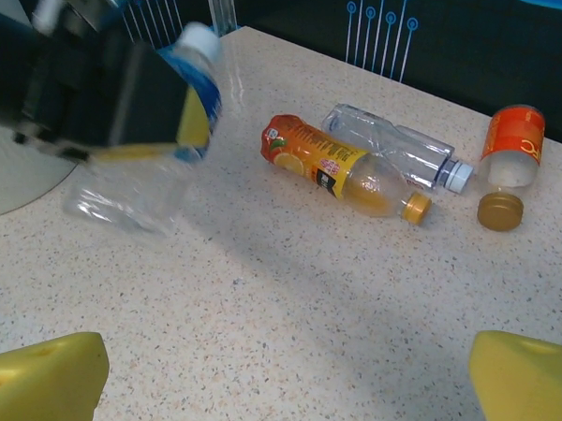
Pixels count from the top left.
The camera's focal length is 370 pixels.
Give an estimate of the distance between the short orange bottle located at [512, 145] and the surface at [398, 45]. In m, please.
0.270 m
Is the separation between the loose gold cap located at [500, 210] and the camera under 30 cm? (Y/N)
N
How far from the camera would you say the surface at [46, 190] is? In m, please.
0.467 m
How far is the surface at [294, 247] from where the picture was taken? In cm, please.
38.9 cm
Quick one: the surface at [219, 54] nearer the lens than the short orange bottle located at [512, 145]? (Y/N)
Y
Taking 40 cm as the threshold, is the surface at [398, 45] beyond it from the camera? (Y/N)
Y
